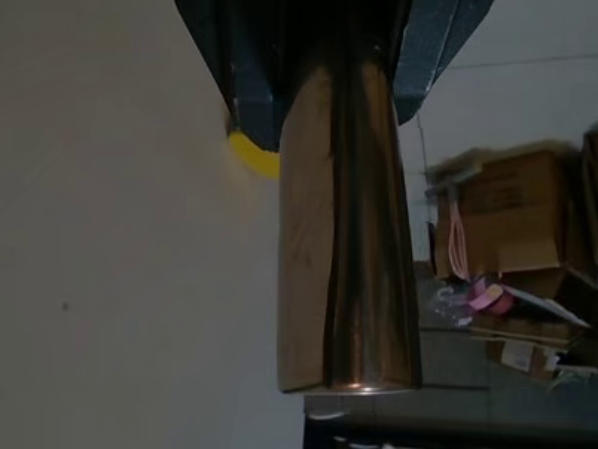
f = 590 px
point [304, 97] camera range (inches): 3
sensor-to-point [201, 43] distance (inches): 3
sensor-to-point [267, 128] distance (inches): 3
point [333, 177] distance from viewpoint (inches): 3
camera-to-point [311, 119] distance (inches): 3
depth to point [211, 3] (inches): 3
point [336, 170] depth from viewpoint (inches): 3
